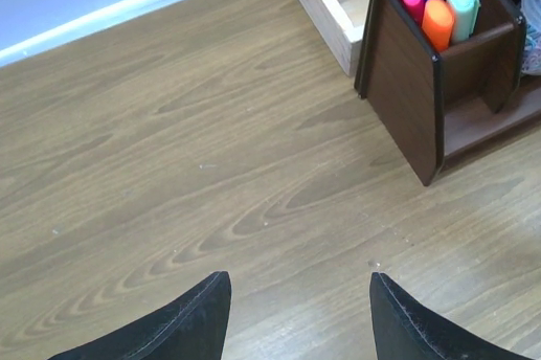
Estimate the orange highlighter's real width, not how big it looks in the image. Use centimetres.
2.2 centimetres
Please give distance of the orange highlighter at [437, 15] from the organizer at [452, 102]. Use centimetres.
10.8 centimetres
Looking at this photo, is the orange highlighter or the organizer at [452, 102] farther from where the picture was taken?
the organizer
